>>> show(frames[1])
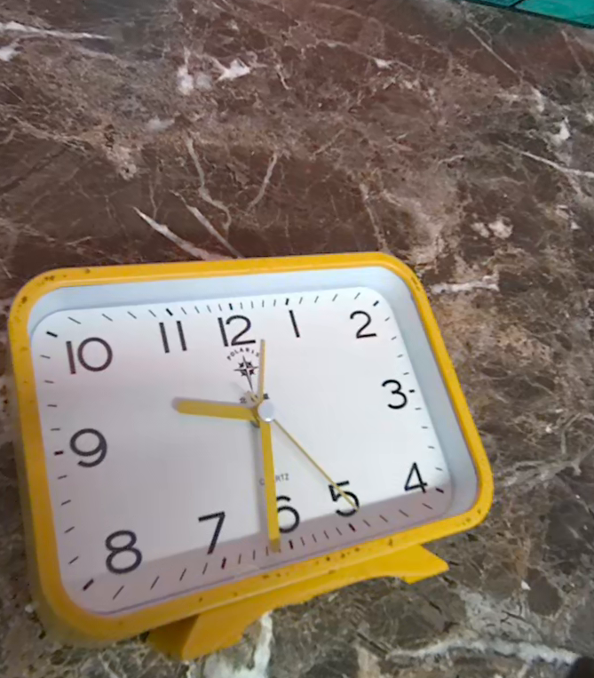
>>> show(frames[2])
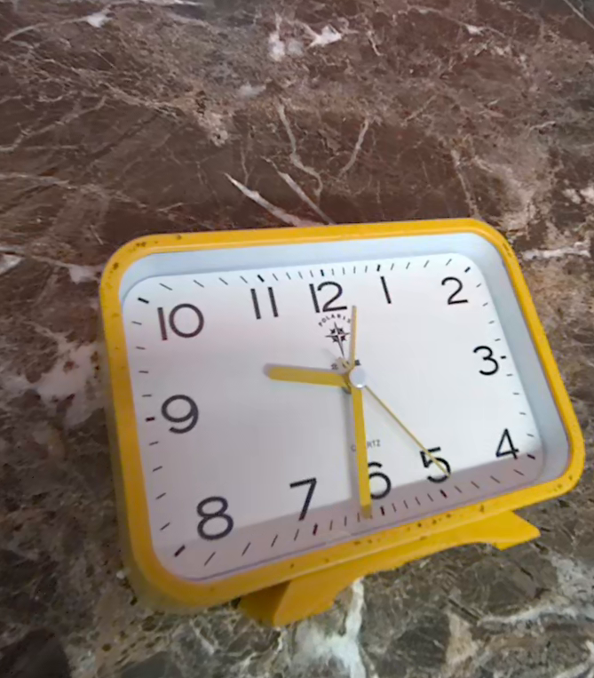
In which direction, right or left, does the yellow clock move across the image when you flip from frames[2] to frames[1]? left
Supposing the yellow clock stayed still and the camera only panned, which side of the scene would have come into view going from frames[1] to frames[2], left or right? left
